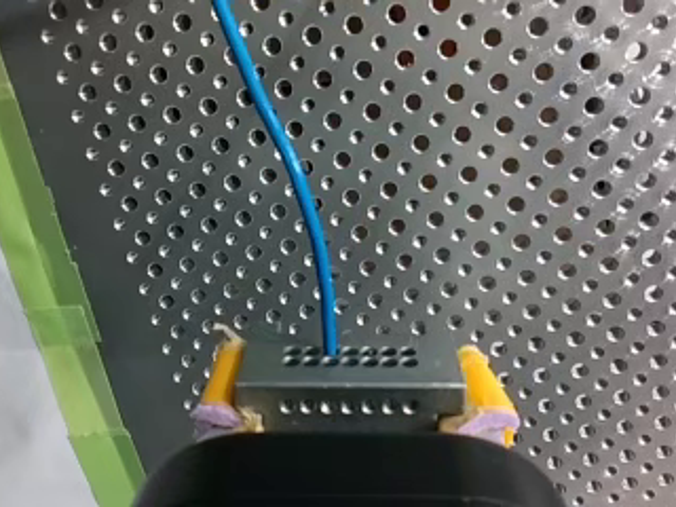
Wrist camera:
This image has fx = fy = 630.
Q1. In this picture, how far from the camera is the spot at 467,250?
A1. roughly 32.9 cm

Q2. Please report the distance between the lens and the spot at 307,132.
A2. roughly 31.9 cm

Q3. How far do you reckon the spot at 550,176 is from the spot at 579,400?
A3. roughly 13.3 cm

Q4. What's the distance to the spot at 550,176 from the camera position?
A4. roughly 30.9 cm

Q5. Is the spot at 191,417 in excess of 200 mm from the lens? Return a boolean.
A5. true

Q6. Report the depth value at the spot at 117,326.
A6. roughly 37.9 cm

